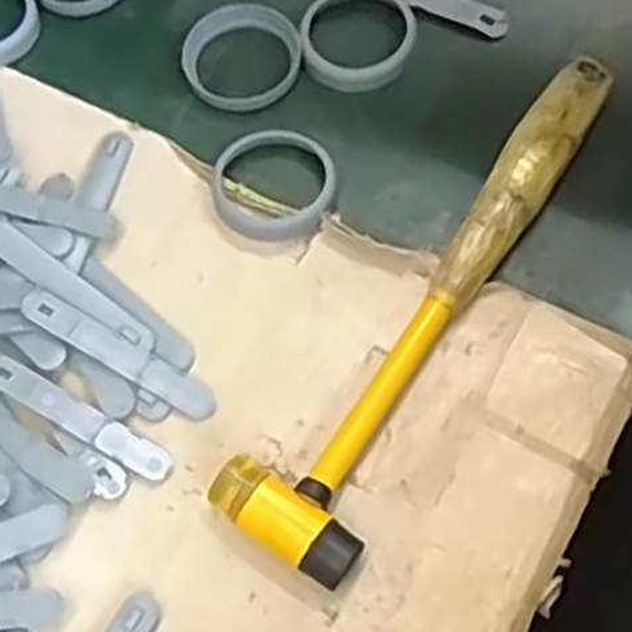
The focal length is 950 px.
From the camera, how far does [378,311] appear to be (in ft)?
1.40

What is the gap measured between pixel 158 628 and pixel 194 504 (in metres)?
0.05

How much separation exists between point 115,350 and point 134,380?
0.054 ft

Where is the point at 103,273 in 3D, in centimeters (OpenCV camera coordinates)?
(-9.8, -1.9, 43.4)

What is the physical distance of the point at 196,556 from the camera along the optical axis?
1.264ft

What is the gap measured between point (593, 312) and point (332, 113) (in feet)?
0.52

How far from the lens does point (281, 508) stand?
37.1 cm

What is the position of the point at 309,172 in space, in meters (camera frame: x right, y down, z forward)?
(-0.003, -0.068, 0.451)

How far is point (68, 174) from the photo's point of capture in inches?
18.11

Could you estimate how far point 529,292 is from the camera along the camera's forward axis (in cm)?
42.4

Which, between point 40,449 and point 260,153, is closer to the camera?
point 40,449

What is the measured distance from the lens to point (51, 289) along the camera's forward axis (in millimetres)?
418

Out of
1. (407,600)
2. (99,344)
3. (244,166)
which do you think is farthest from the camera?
(244,166)

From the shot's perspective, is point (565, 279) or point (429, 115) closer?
point (565, 279)

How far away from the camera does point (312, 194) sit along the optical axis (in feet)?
1.46

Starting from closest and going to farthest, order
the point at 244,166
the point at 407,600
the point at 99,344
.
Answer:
the point at 407,600 < the point at 99,344 < the point at 244,166

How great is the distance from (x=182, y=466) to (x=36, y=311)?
0.09 meters

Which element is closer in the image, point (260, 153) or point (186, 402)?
point (186, 402)

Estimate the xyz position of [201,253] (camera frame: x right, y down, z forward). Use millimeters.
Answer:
(-53, -29, 439)

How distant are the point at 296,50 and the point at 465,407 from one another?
0.20 m

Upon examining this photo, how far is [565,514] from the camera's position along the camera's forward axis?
0.38 metres

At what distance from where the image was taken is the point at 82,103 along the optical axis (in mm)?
476

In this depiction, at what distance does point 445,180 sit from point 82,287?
0.18 metres
